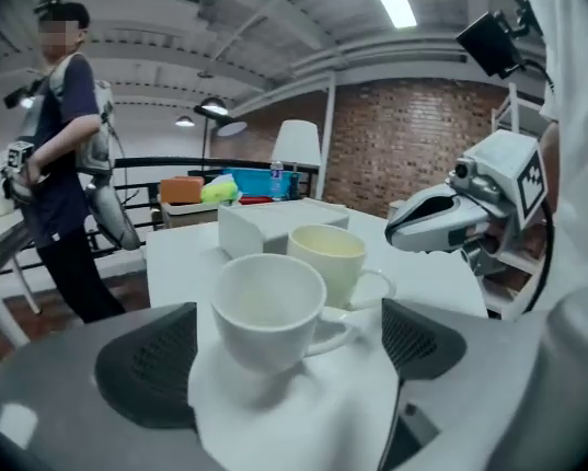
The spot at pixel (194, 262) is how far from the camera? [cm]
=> It's about 24.7 centimeters away.
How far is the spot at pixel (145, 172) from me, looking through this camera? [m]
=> Around 2.850 meters.
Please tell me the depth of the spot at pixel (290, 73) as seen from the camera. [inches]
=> Roughly 82.1 inches.
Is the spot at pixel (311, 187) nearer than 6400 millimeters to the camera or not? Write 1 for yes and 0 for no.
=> 1
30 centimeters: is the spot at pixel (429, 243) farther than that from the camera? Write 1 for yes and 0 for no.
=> 0
